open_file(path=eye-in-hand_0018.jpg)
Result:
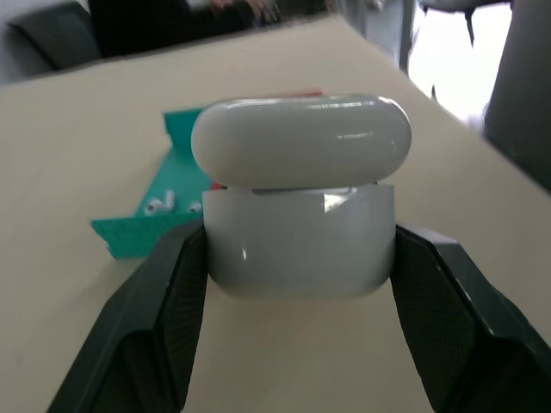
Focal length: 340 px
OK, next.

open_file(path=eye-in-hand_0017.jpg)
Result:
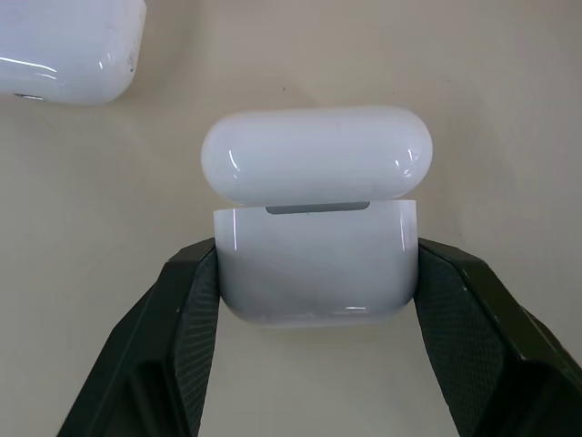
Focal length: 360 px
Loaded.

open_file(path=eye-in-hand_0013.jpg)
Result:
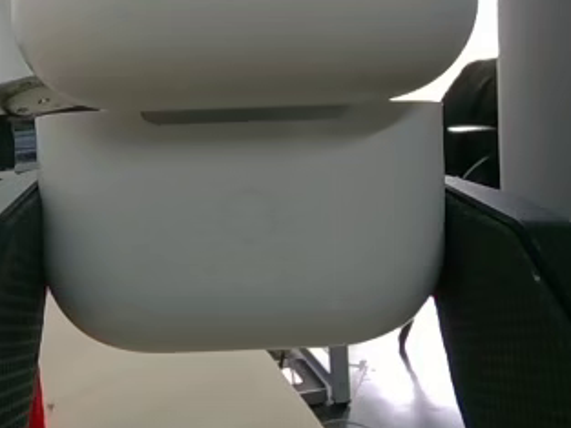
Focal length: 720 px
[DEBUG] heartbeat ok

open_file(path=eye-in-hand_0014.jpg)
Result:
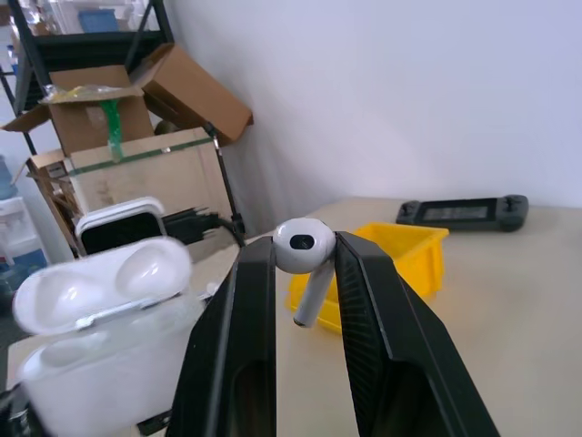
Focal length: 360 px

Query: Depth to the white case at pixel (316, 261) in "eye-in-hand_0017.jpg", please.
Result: About 8.3 cm.
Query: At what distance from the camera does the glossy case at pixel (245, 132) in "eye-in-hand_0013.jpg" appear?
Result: About 8.3 cm.
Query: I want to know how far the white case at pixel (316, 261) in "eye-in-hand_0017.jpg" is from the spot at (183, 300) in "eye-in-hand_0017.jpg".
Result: About 3.1 cm.
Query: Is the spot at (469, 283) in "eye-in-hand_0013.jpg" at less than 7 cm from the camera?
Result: No.
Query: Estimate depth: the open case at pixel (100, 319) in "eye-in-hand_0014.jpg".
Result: About 11.1 cm.
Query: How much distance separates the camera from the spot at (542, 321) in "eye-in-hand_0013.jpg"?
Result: About 7.1 cm.
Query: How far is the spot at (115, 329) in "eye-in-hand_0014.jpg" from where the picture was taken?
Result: About 10.8 cm.
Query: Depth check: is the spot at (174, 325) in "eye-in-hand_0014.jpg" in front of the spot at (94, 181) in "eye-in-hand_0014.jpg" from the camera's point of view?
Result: Yes.
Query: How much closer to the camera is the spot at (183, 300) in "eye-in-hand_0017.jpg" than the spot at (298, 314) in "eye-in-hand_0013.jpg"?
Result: 2.2 cm.
